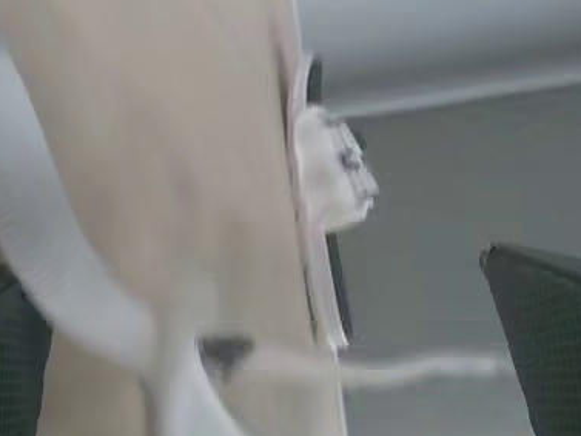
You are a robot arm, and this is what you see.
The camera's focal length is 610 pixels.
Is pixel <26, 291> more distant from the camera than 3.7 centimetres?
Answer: Yes.
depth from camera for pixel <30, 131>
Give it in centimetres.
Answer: 8.5 centimetres.
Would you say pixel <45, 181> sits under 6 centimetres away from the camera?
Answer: No.
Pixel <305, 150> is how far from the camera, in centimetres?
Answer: 47.6 centimetres.
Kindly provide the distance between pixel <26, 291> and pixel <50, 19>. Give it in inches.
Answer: 2.5 inches.
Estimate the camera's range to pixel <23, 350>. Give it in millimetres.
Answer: 77 millimetres.
